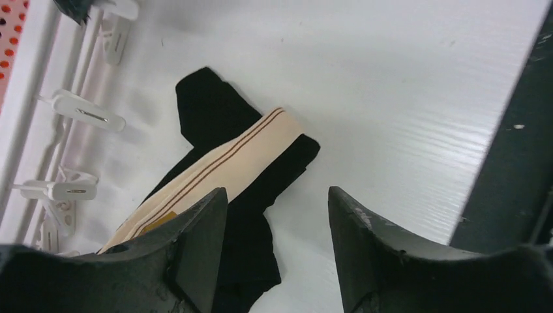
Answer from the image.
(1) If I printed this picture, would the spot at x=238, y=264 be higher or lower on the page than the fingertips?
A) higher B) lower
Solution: B
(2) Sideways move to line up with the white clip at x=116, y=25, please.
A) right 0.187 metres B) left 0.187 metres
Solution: B
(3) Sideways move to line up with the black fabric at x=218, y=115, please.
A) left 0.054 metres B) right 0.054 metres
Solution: A
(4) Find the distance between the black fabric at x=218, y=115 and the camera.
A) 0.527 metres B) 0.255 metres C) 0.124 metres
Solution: B
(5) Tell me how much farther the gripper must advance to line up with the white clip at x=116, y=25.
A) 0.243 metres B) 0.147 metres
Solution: A
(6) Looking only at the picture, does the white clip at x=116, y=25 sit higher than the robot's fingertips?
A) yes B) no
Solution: A
